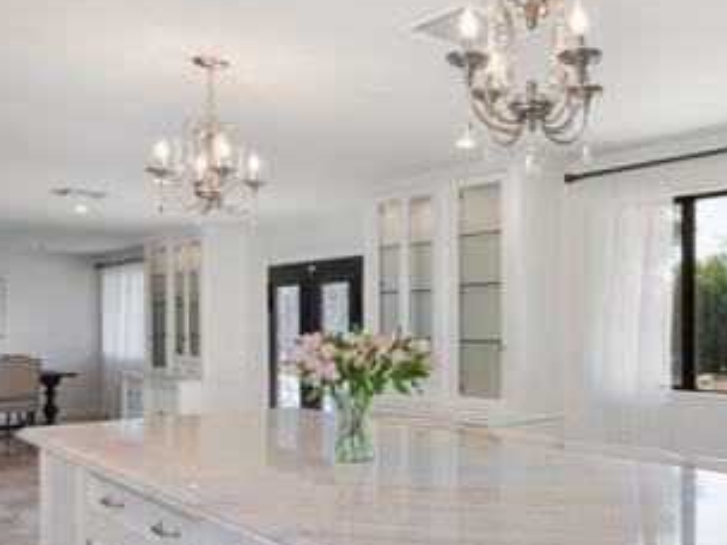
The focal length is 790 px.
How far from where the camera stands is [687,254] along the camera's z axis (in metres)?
4.37

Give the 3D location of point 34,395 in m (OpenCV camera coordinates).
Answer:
(-3.55, 1.46, 10.15)

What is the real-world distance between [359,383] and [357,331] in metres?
0.17

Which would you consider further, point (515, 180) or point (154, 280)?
point (154, 280)

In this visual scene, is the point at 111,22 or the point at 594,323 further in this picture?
the point at 594,323

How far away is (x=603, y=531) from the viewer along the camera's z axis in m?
1.58

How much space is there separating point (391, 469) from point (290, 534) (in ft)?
2.42

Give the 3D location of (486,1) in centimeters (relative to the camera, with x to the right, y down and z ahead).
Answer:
(41, -86, 259)

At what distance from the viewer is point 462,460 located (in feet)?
8.37

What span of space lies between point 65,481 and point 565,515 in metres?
2.14

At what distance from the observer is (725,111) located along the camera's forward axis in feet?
11.8

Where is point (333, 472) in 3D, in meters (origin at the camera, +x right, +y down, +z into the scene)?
(-0.07, 0.60, 2.41)

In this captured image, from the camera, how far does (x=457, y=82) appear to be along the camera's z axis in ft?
11.3

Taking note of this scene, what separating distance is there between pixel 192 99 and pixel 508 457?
2.33 metres

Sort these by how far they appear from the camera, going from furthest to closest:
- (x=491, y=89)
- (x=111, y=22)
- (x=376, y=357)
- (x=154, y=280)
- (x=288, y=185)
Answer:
(x=154, y=280), (x=288, y=185), (x=111, y=22), (x=376, y=357), (x=491, y=89)

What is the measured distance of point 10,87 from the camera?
3.99 metres

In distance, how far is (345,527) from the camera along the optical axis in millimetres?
1746

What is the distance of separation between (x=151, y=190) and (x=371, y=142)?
2.60 meters

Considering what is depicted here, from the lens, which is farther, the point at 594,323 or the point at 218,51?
the point at 594,323

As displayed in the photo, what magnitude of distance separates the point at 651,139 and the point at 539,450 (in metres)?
2.31

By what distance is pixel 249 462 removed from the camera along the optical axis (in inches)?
103

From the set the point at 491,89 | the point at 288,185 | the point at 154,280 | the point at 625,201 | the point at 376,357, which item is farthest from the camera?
the point at 154,280

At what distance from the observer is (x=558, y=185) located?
4.81 m
